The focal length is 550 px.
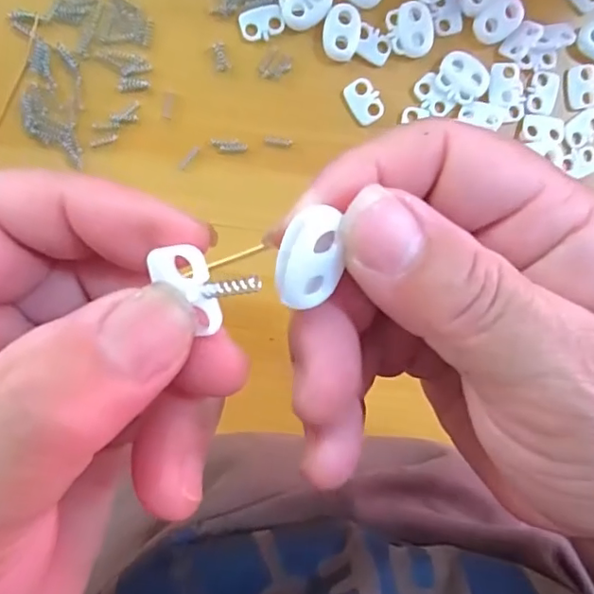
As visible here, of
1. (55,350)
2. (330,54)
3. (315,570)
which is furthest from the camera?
(330,54)

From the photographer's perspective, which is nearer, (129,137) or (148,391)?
(148,391)

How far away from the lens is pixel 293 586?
172 millimetres

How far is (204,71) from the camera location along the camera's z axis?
228 mm

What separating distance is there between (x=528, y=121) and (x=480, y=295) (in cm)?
16.9

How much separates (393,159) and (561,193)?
35 millimetres

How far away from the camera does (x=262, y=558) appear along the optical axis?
0.579 feet

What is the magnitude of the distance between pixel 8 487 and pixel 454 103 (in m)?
0.219

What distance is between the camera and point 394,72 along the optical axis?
0.235m

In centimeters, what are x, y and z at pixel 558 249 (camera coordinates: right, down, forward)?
(5.4, -1.0, 11.2)

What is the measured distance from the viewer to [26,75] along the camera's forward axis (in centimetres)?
22.3

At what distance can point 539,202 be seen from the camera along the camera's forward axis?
0.111 metres

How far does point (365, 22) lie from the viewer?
0.231m

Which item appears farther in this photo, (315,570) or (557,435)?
(315,570)

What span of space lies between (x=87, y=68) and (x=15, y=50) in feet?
0.094

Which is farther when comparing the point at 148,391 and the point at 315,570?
the point at 315,570

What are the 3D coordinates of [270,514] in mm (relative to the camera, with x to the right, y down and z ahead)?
(-9, 78, 197)

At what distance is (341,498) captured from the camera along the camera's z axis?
199mm

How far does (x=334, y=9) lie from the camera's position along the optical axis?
22.6 centimetres

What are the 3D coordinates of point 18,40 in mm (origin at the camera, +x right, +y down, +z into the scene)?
(-113, -104, 222)

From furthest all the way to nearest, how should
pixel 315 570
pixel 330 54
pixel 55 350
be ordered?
1. pixel 330 54
2. pixel 315 570
3. pixel 55 350

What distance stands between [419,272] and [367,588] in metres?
0.106

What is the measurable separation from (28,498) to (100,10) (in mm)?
204
